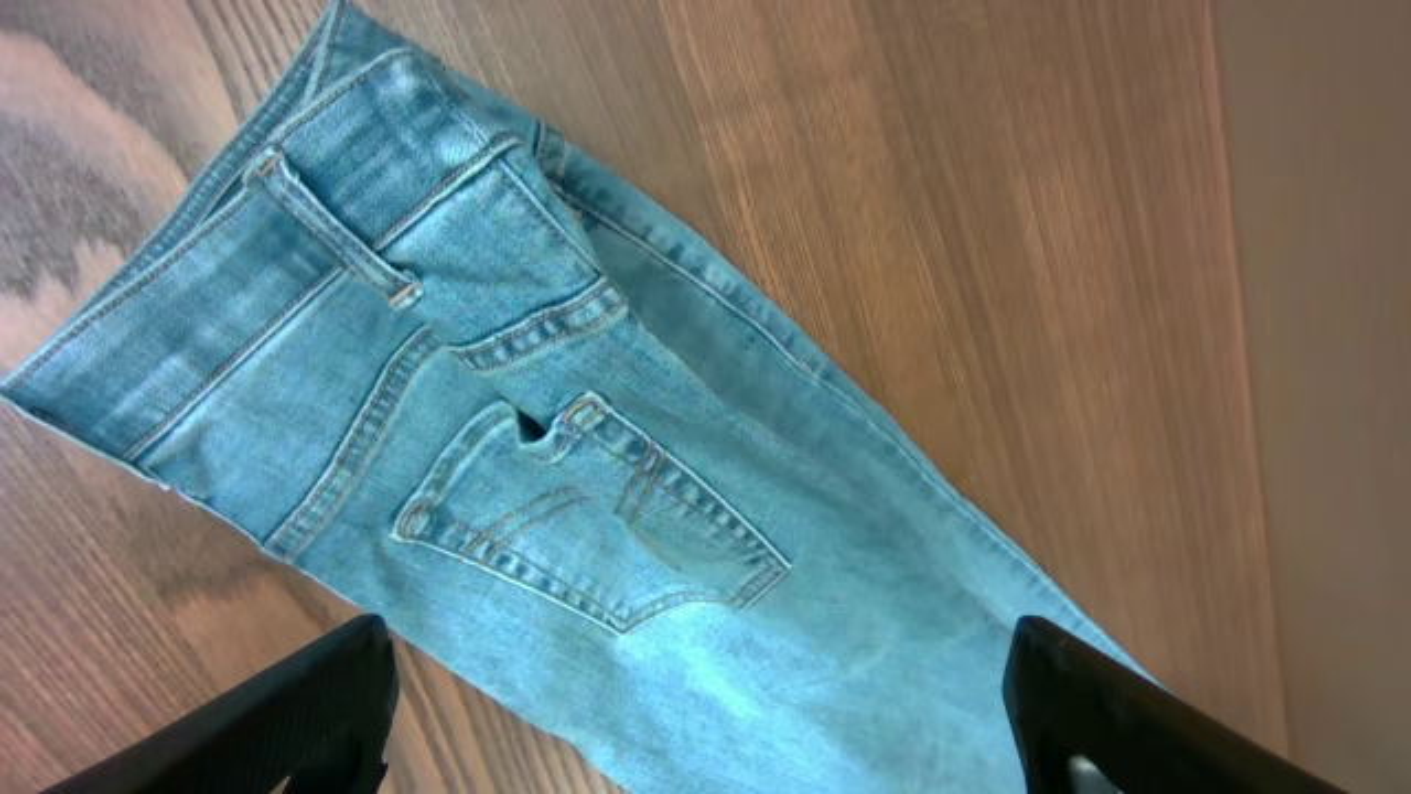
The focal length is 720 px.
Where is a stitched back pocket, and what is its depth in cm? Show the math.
Pixel: (569, 508)
Opposite edges: (565, 605), (640, 431)
Size in pixels = √((640 − 565)² + (605 − 431)²) = 189 px
Actual size ≈ 8.7 cm
Depth = focal length × actual size ÷ size in pixels = 720 × 8.7 ÷ 189 = 33.1 cm
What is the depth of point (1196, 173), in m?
0.47
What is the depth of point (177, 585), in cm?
26.3
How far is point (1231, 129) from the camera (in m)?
0.47
